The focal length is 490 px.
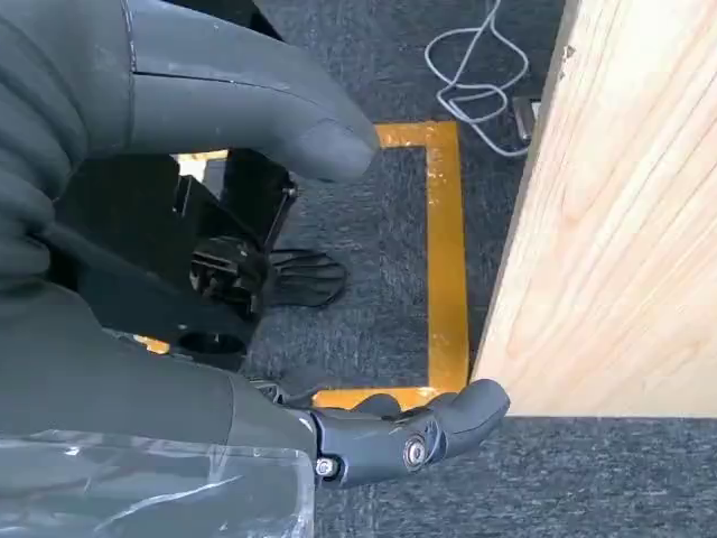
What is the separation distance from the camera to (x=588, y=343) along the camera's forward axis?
46.8 centimetres

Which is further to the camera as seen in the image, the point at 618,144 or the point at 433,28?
the point at 433,28

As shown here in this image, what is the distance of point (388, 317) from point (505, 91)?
660 millimetres

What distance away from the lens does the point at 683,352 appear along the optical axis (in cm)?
47.9

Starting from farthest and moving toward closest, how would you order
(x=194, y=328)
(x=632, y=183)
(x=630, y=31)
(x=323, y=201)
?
(x=323, y=201)
(x=194, y=328)
(x=632, y=183)
(x=630, y=31)

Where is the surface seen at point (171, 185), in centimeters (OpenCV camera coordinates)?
(-12.8, -5.8, 34.0)

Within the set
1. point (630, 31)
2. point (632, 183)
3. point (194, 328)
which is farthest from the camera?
point (194, 328)

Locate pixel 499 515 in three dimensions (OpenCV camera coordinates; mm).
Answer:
(209, 365, 703)

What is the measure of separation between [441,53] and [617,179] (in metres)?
1.113

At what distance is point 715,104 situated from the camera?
0.676 feet

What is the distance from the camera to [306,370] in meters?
0.869

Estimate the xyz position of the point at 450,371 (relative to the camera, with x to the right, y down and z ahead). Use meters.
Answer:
(0.163, 0.180, 0.841)

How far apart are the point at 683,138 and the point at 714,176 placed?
42 mm

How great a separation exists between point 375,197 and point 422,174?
11.9 cm

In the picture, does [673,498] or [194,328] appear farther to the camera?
[673,498]

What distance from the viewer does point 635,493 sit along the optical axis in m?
0.688

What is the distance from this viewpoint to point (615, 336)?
449 mm

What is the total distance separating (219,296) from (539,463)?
1.935 ft

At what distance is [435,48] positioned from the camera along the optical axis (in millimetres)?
1251

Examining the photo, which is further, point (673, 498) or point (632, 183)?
point (673, 498)

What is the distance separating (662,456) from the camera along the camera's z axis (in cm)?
70.6

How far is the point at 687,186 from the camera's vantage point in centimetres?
25.6

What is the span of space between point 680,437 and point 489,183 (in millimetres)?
584
